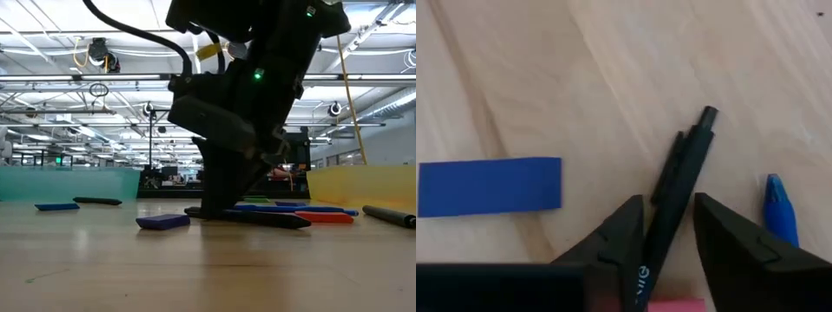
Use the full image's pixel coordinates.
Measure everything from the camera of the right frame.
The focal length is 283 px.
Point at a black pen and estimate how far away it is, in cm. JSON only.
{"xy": [678, 187], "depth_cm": 9.6}
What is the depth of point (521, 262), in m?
0.097
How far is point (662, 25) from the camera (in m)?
0.104
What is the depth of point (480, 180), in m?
0.095
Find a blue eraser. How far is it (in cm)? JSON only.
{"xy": [490, 185], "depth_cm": 9.4}
